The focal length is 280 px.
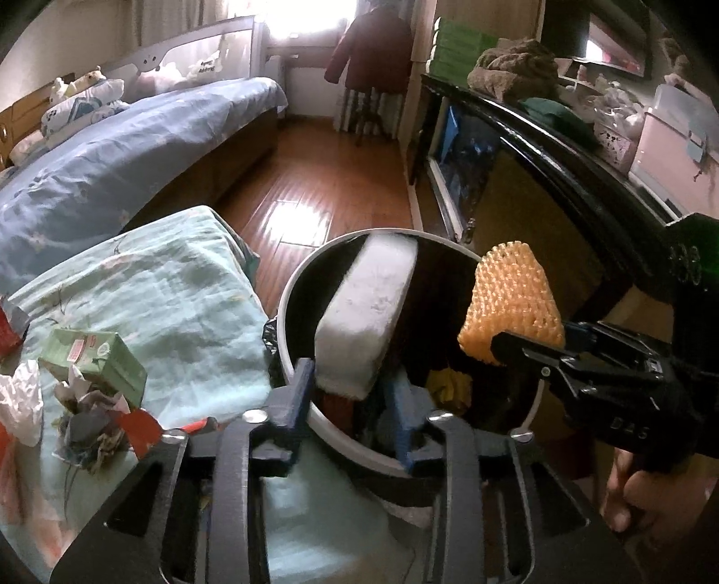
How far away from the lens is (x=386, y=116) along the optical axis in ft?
6.45

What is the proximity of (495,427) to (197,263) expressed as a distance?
29.8 cm

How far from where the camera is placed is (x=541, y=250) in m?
0.29

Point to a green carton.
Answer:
(104, 360)

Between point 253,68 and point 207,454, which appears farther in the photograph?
point 253,68

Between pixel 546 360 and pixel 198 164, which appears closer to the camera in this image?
pixel 546 360

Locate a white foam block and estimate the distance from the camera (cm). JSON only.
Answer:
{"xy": [369, 310], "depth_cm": 12.0}

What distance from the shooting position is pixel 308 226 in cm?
115.4

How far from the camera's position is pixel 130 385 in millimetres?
142

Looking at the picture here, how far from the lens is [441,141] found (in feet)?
2.99

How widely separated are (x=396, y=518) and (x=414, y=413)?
0.388 feet

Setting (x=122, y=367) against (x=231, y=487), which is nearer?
(x=231, y=487)

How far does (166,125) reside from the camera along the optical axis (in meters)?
0.60

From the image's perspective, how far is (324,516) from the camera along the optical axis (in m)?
0.13

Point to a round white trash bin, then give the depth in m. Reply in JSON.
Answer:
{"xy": [288, 315], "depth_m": 0.190}

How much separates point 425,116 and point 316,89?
1.53 meters

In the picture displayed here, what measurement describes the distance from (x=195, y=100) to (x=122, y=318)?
989mm

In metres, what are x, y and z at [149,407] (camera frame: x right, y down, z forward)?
(-0.142, 0.080, 0.150)

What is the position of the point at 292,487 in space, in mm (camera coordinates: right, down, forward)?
(-33, 115, 136)

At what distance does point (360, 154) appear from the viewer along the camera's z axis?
70.19 inches
